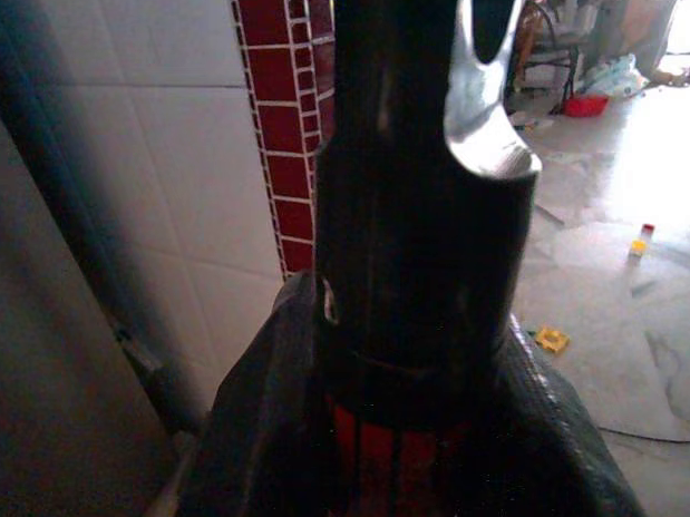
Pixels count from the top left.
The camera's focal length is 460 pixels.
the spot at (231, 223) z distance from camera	547 millimeters
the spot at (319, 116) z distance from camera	430 millimeters
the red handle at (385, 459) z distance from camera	61 millimeters
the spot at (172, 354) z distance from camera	827 millimeters
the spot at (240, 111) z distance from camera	448 millimeters
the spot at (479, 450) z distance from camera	62 millimeters
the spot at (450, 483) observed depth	65 millimeters
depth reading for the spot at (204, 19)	411 millimeters
